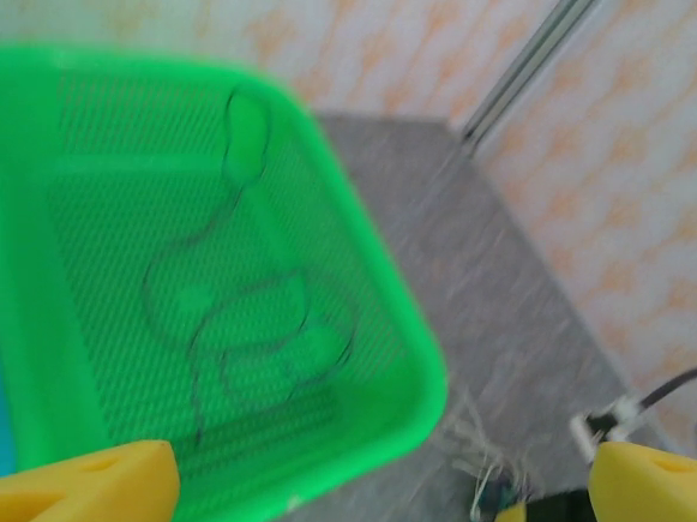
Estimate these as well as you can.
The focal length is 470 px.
Input: Should the hand be moved left or right to match up with the green basket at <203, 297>? Reply in plain English.
Output: Left for the green basket.
Input: How much further along its pointing direction must the tool tip go to reach the level of the green basket? [inches] Reply in plain English.
Output: About 11.2 inches.
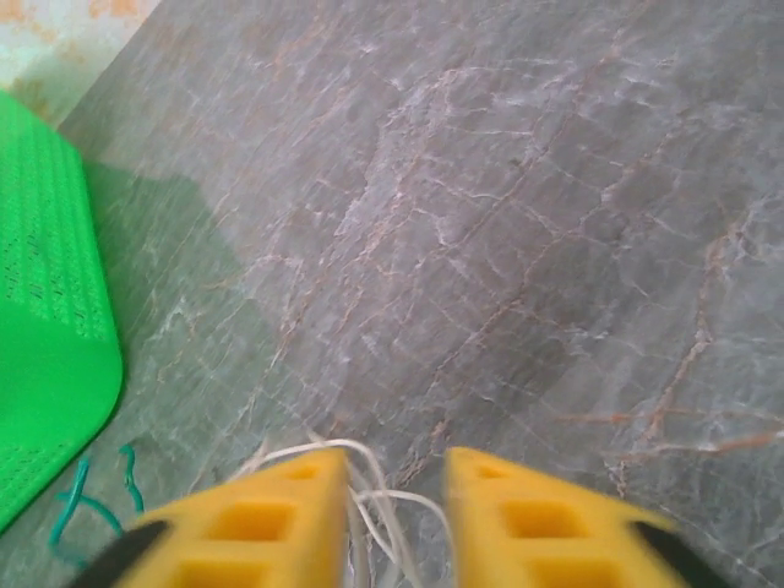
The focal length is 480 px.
Input: Should the hand be moved left or right to match up with the green basket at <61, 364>? Reply in plain English.
Output: Left for the green basket.
Input: How much further along its pointing direction must the tool tip go to reach the level of the green basket? [inches] Reply in plain English.
Output: About 5.0 inches.
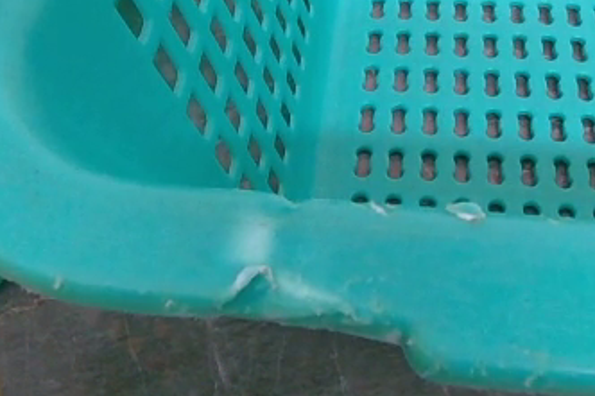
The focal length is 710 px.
Input: Should the hand be moved left or right to match up with the green basket at <465, 22>? Reply in plain English.
Output: Right for the green basket at <465, 22>.
Input: How much further along its pointing direction must the tool tip go to reach the level of the green basket at <465, 22>? [inches] Reply in plain English.
Output: About 5.9 inches.
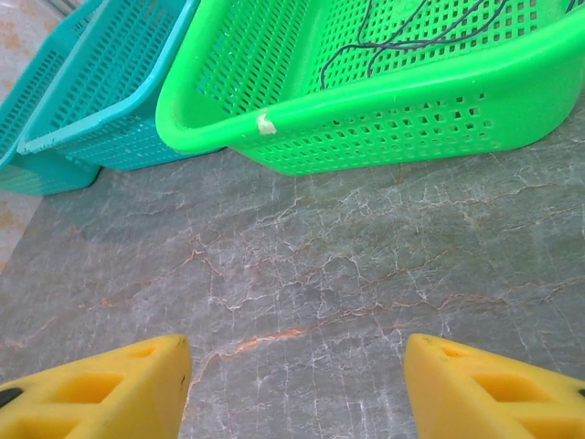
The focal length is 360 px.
Input: Should the hand be moved left or right to match up with the green basket at <450, 110>? Reply in plain English.
Output: Right for the green basket at <450, 110>.
Input: How much further along its pointing direction must the tool tip go to reach the level of the green basket at <450, 110>? [inches] Reply in plain English.
Output: About 3.5 inches.
